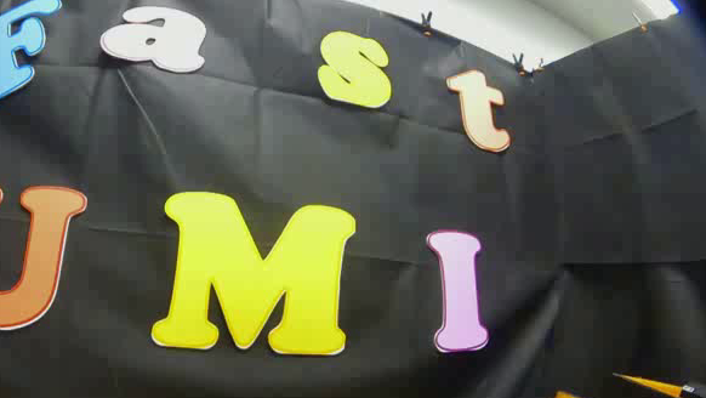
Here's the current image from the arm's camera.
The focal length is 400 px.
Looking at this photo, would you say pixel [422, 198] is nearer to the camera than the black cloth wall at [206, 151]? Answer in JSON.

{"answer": false}

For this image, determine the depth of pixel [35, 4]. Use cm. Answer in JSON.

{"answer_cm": 57.8}

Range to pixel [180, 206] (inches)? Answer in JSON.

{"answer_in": 23.4}

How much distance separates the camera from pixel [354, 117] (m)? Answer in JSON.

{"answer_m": 0.801}

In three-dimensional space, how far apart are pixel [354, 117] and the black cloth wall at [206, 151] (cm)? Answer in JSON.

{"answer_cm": 31.9}

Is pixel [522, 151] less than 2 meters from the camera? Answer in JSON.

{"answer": true}

